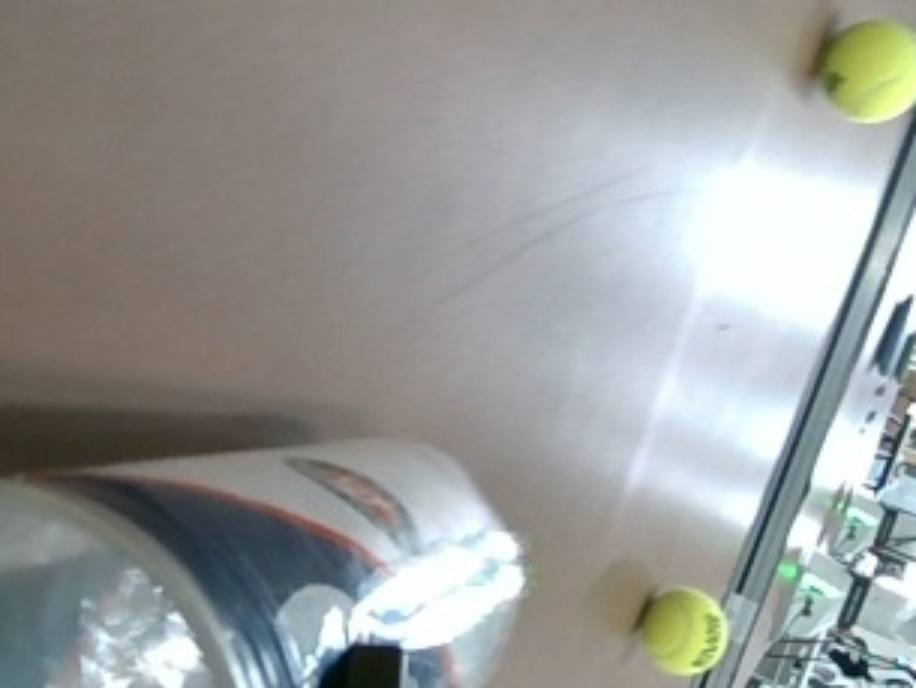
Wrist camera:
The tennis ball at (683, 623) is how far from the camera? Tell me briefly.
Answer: About 91.5 cm from the camera.
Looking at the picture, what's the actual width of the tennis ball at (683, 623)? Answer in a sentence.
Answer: I'd estimate 6.8 cm.
